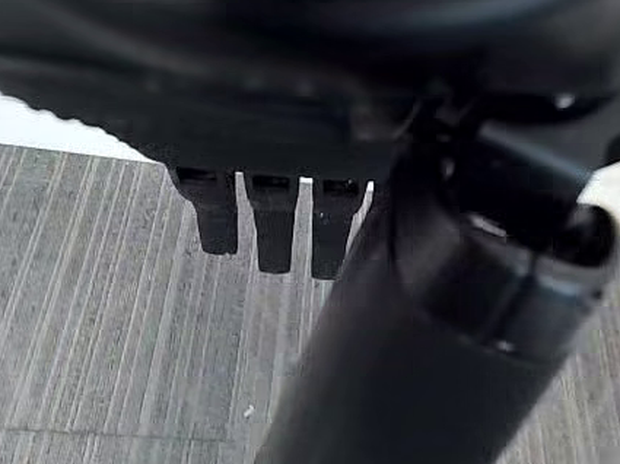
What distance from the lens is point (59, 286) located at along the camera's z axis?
0.651m

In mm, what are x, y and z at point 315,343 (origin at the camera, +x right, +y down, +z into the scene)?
(1, 18, 71)

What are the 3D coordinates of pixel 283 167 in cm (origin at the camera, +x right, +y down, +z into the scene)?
(-0.4, -1.1, 7.5)

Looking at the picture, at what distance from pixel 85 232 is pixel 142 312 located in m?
0.159

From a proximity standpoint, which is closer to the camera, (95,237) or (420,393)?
(420,393)

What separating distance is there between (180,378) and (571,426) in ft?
1.917

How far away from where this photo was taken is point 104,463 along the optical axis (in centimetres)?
54.7

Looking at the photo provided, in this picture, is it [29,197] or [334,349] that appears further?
[29,197]

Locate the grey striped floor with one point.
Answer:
[44,305]

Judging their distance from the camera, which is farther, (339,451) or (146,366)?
(146,366)

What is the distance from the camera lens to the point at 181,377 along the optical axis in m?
0.609

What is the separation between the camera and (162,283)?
2.207 feet

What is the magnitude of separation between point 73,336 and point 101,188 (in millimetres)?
242

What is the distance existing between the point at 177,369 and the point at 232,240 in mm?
525

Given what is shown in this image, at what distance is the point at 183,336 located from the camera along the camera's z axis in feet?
2.089

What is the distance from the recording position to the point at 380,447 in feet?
0.204

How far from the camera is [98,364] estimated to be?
60.6cm

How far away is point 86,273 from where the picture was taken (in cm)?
66.7
